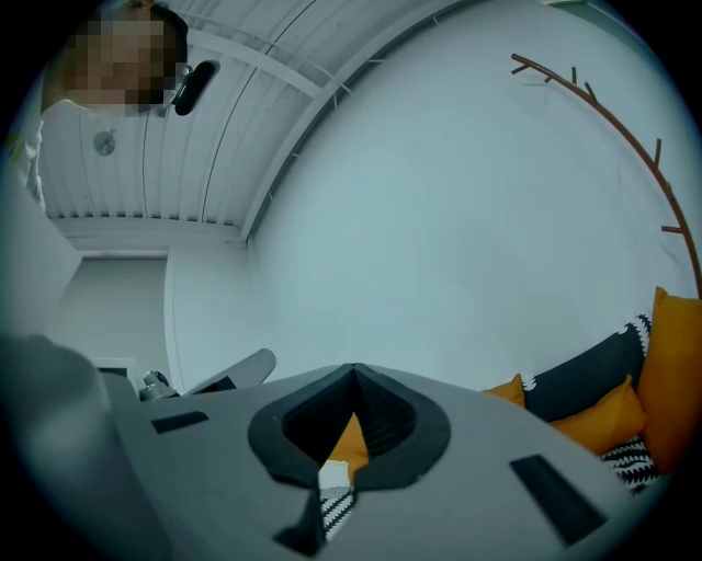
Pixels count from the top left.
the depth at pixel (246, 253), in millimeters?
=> It's about 2036 mm away.
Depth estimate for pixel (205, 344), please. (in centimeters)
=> It's roughly 131.6 cm from the lens.
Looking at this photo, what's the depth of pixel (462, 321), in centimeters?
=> It's about 56.0 cm away.
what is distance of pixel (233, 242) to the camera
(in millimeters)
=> Approximately 1960 mm.
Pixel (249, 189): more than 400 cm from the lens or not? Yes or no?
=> no
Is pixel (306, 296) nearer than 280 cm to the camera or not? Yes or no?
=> yes
